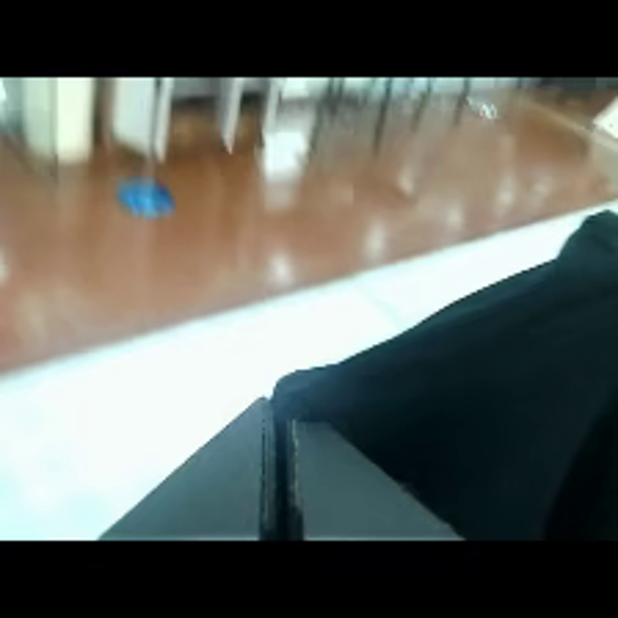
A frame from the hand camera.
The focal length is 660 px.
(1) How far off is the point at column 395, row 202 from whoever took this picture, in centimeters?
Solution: Approximately 153.4 cm
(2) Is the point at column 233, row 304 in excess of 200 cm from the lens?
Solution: No
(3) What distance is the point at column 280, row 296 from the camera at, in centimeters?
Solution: Approximately 116.4 cm
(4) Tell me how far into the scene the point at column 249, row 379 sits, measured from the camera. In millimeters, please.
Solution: Approximately 990 mm
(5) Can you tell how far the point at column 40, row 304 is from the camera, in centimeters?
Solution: Approximately 101.6 cm
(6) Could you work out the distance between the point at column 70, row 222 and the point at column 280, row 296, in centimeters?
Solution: Approximately 40.9 cm
